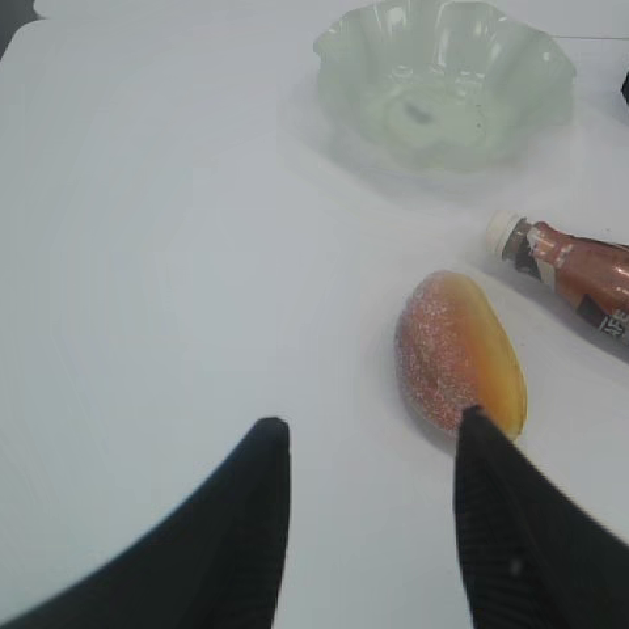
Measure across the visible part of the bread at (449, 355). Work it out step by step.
Physical size ≈ 6.8 cm
Edges: (396, 355), (515, 355)
Apparent size = 515 − 396 = 119 px
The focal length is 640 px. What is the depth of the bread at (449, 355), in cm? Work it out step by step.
Distance from the camera = focal length × physical size ÷ apparent size = 640 × 6.8 ÷ 119 = 36.6 cm
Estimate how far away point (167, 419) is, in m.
0.38
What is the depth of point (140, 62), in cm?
60.4
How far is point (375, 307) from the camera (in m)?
0.44
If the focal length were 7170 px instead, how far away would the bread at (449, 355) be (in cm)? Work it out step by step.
Distance from the camera = focal length × physical size ÷ apparent size = 7170 × 6.8 ÷ 119 = 409.7 cm
